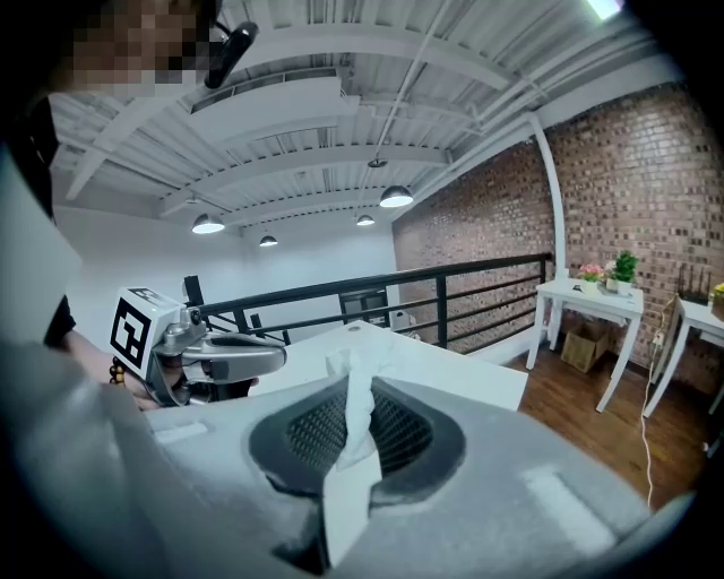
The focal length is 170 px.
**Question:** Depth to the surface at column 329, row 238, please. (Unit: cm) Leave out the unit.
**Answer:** 577

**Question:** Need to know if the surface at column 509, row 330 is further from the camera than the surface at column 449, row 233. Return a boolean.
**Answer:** false

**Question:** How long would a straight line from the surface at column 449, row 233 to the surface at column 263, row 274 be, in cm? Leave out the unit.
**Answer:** 579

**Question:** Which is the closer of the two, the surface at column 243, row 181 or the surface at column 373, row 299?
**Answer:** surface at column 243, row 181

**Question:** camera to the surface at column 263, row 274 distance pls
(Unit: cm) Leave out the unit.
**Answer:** 549

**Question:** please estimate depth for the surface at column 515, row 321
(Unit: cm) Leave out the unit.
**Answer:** 195

